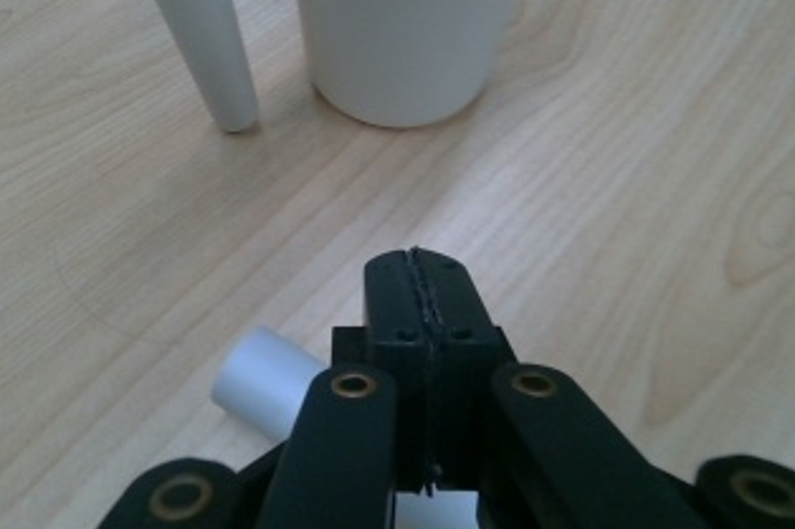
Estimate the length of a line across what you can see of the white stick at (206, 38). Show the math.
True size ≈ 1.9 cm
Endpoints: (180, 51), (237, 24)
Size in the image = √((237 − 180)² + (51 − 24)²) = 63 px
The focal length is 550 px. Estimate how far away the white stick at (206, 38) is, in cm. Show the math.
Distance = focal length × true size ÷ size in the image = 550 × 1.9 ÷ 63 = 16.6 cm
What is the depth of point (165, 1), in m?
0.15
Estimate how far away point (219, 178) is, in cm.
19.5
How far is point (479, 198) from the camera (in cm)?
19.0
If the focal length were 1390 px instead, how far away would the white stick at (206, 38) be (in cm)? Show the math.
Distance = focal length × true size ÷ size in the image = 1390 × 1.9 ÷ 63 = 41.9 cm
